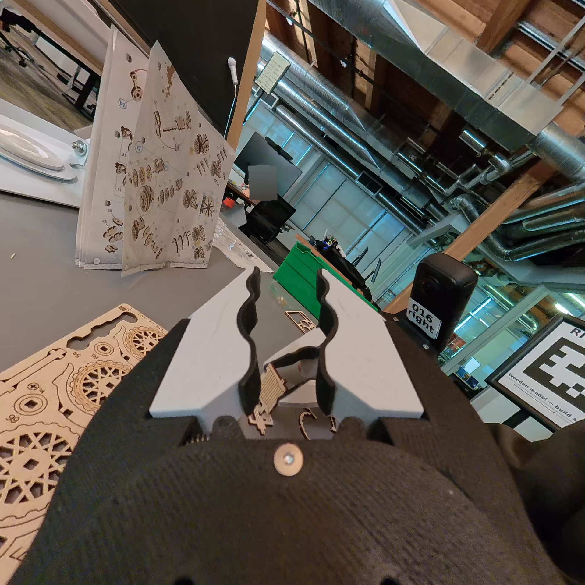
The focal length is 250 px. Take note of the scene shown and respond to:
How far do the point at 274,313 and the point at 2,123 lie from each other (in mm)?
382

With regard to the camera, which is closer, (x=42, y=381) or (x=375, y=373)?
(x=375, y=373)

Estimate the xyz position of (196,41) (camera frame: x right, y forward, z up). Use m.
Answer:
(-0.093, 0.238, 0.243)

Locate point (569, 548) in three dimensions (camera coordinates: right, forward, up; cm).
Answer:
(25.3, 22.4, -23.4)

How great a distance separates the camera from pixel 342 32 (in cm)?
368.0

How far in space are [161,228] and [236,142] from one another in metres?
0.205

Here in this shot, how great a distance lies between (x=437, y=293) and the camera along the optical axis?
8.27 inches

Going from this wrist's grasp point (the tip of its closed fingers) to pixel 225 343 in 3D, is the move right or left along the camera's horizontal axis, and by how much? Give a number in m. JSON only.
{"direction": "left", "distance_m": 0.023}

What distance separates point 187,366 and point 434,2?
13.263ft

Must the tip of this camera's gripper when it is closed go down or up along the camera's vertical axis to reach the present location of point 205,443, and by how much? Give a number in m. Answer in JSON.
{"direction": "down", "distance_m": 0.047}

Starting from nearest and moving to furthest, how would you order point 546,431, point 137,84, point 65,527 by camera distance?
point 65,527
point 137,84
point 546,431

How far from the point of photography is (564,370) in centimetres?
69.4

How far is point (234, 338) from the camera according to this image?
84 mm

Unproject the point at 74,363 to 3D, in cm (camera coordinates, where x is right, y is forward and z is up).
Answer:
(-11.5, 12.9, -3.7)

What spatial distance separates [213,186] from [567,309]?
4841 millimetres

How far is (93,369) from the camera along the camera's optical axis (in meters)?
0.134

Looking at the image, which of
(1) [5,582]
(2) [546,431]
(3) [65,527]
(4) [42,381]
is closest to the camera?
(3) [65,527]

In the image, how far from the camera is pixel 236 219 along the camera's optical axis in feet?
10.457

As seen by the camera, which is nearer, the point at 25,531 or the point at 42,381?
the point at 25,531

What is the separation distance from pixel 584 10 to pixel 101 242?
3599 mm

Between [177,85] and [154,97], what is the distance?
0.032m

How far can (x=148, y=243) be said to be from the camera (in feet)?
0.745

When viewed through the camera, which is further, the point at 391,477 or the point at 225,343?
the point at 225,343

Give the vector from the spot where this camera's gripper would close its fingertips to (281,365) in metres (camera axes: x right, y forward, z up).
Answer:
(-0.009, 0.057, -0.077)

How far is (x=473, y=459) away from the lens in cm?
5.4

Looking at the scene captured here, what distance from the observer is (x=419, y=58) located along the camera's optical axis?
2160 millimetres

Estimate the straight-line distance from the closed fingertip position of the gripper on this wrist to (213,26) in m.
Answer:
0.289
